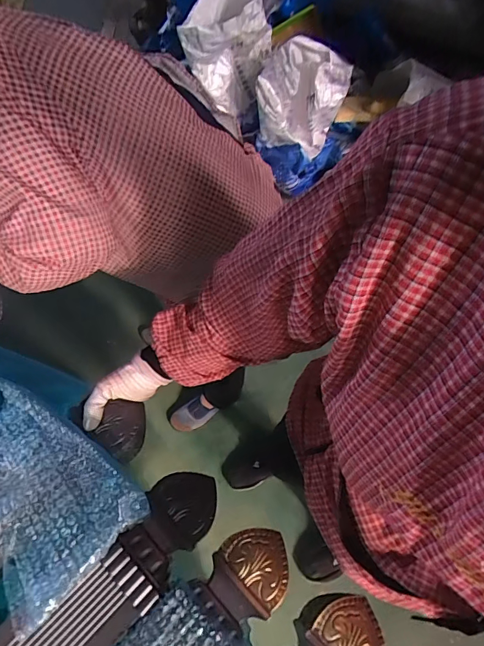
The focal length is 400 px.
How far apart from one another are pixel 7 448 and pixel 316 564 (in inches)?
36.94

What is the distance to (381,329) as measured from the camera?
0.794 feet

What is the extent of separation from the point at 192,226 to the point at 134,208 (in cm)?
9.2

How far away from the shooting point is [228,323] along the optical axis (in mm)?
432

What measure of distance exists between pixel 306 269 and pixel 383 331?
0.065 m

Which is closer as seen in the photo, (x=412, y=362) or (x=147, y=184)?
(x=412, y=362)

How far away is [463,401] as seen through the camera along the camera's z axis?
0.218 meters

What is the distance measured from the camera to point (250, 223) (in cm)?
66.0

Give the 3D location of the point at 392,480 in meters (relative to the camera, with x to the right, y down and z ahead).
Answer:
(0.106, 0.110, 0.278)

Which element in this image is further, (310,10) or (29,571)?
(310,10)

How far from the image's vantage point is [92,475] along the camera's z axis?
0.450 m

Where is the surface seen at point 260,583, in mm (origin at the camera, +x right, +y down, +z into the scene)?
(22, 300, 456)

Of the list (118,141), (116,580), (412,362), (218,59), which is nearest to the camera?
(412,362)

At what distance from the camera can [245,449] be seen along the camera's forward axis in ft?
4.105

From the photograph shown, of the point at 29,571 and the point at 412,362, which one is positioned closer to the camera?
the point at 412,362

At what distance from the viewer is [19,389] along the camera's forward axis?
48.5cm

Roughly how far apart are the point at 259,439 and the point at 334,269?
1.083m

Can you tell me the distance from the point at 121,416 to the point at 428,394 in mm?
420

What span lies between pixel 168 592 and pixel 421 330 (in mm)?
405

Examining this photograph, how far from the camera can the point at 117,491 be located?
42.9cm

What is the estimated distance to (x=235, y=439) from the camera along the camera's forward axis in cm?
127.0

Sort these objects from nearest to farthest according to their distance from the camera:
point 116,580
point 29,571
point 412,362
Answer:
point 412,362 → point 29,571 → point 116,580

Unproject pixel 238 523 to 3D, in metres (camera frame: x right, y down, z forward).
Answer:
(-0.010, 0.583, 1.156)
